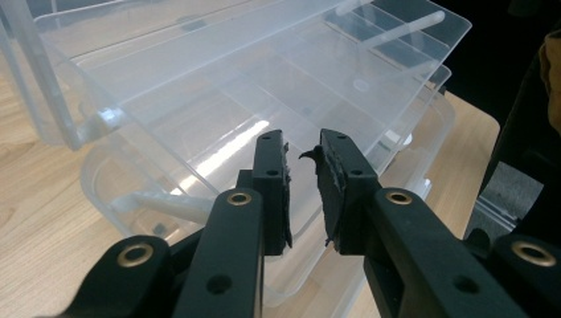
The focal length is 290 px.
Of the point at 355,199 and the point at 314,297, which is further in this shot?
the point at 314,297

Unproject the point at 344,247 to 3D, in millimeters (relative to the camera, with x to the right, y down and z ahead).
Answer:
(20, 27, 88)

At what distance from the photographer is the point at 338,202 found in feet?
0.290

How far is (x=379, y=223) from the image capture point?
0.072 metres

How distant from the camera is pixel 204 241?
0.198ft

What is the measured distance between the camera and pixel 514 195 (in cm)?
132.8

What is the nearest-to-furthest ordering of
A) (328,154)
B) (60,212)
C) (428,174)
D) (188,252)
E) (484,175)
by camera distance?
(188,252), (328,154), (60,212), (428,174), (484,175)

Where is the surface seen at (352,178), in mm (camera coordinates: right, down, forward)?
(20, 5, 81)

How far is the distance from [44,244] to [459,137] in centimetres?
53.9

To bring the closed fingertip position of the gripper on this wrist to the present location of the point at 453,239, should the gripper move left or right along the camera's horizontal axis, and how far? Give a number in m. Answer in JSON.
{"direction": "right", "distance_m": 0.027}

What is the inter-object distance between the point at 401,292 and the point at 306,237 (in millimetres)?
232

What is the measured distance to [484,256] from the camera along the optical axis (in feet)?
0.211

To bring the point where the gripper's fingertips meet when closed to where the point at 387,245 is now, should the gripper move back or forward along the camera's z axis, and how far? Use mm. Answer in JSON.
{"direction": "back", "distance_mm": 45}

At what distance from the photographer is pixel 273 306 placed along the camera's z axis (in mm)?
241

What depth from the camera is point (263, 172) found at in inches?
3.42

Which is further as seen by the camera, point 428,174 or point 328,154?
point 428,174

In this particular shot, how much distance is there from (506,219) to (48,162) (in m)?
1.547

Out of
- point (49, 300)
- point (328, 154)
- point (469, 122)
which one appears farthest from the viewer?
point (469, 122)

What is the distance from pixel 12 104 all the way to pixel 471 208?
1.848ft

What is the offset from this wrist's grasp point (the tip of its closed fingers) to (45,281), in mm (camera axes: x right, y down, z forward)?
(-197, 96, 116)

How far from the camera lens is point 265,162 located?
93 mm

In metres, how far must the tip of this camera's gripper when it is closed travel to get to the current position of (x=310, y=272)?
0.185

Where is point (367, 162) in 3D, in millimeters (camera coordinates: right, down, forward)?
(27, 1, 90)

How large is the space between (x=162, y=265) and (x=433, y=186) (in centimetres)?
38.9

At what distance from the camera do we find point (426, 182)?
9.32 inches

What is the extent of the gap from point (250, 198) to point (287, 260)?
21.9cm

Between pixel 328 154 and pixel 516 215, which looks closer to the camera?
pixel 328 154
